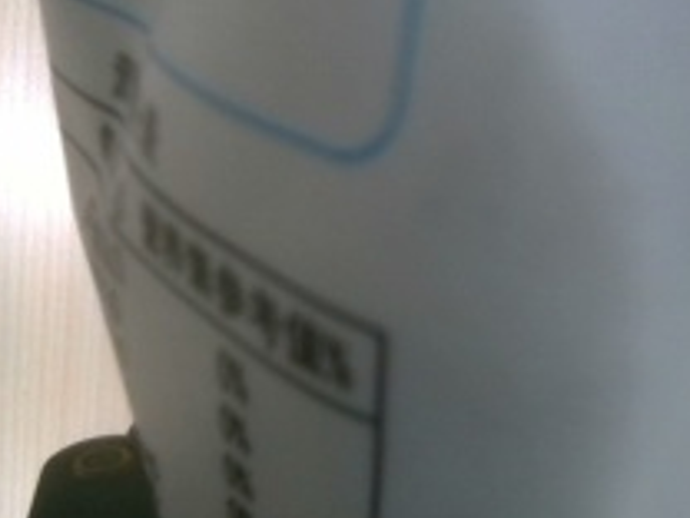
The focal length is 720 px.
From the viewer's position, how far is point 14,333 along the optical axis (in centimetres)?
23.6

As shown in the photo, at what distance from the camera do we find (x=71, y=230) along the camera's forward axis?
27.2cm

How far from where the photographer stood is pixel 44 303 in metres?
0.255

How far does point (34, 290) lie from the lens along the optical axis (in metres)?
0.248
